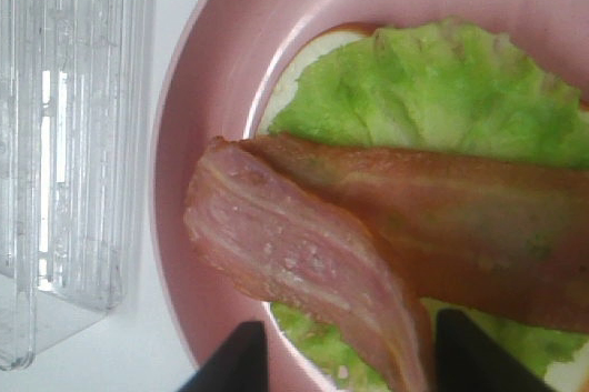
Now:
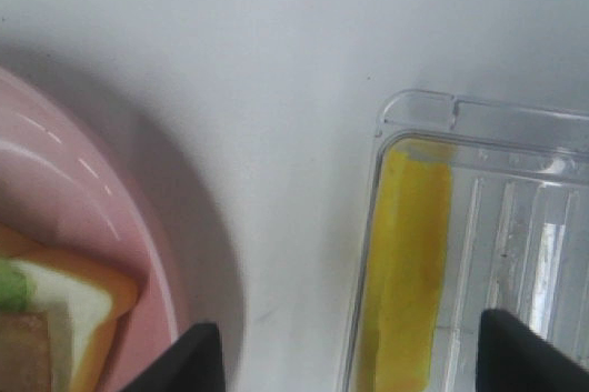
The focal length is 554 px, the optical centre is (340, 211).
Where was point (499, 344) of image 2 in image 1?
on the gripper
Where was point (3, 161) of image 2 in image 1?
[554, 4]
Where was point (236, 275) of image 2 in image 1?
out of view
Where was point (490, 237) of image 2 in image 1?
out of view
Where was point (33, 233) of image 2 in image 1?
[581, 93]
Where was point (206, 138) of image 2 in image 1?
out of view
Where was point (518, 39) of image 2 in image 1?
out of view
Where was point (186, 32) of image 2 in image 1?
out of view
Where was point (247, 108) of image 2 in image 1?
out of view
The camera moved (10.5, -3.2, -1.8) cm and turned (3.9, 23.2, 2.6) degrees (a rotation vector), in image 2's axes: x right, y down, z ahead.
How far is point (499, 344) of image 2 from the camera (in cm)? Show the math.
In image 1: it moves with the camera, so can't triangulate
Depth by eye ≈ 10.4 cm
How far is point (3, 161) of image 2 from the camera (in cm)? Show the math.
In image 1: (554, 4)
Lens distortion: small
Without the rotation = (554, 4) rotated by (-3.9, -23.2, -2.6) degrees = (310, 54)
Shift in x = 310 - 3 = 307 px
Pixels from centre = 310 - 340 = -30 px
Depth = (focal length * move right - pixels from centre * move ahead) / shift = (554 * 10.5 - (-30) * (-1.8)) / 307 = (5817 - 54) / 307 = 5763 / 307 = 18.8 cm
